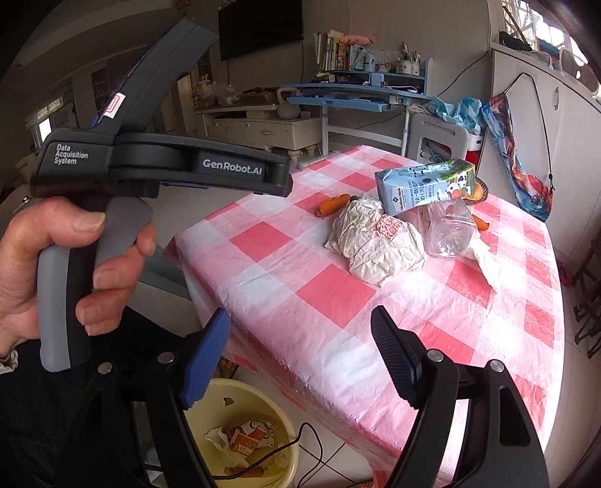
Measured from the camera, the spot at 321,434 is 411 millimeters away.
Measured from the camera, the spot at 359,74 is 1123 millimeters away.
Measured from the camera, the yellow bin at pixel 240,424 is 402 millimeters away.
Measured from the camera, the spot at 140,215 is 109 millimeters away.
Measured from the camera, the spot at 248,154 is 90 millimeters away.
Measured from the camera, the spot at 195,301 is 316 millimeters away.
